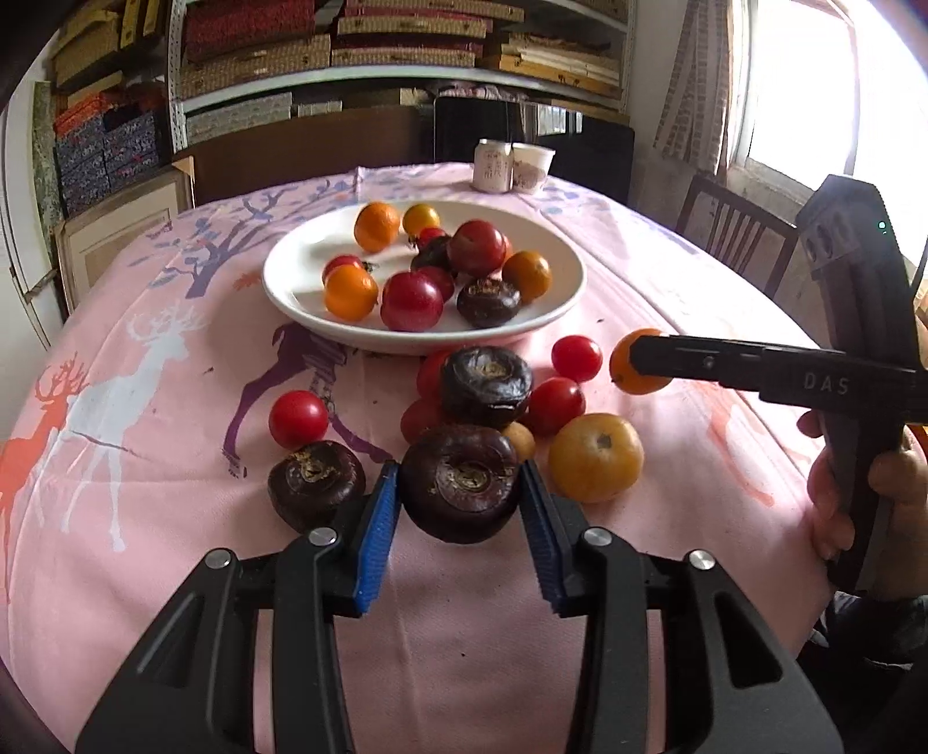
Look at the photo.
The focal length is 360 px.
Give the paper cup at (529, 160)'s coordinates in the camera frame, in centimeters, with axes x right, y down, z forward. 11.7, -36.9, 50.5
